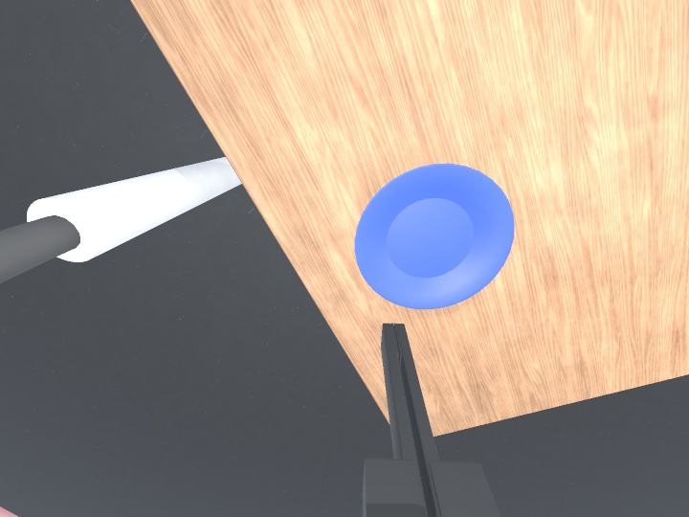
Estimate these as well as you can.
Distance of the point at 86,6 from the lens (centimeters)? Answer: 100.9 centimeters from the camera.
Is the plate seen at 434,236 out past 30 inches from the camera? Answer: no
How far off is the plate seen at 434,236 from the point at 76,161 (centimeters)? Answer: Estimated: 164.9 centimeters.
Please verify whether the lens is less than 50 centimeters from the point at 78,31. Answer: no
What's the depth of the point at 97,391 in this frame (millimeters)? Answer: 1909 millimeters.
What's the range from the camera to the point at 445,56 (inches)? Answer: Looks like 11.2 inches.
